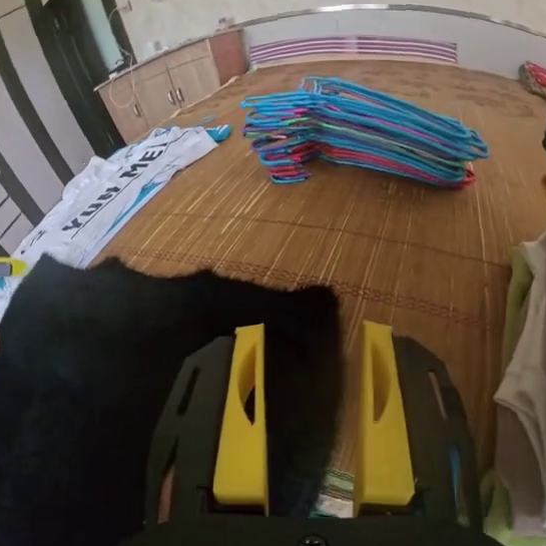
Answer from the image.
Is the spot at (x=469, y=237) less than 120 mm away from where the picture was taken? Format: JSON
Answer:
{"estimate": false}
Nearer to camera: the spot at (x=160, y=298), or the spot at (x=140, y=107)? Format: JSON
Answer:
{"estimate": "spot at (x=160, y=298)"}
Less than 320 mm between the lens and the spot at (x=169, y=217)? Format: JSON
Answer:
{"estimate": false}
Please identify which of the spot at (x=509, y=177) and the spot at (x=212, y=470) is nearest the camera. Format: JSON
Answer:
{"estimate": "spot at (x=212, y=470)"}
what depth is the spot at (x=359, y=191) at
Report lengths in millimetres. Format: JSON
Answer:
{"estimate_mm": 416}
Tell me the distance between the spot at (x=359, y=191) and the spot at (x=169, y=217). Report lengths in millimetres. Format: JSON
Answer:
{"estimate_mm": 321}
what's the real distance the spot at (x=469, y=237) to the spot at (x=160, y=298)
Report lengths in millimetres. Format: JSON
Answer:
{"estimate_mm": 379}
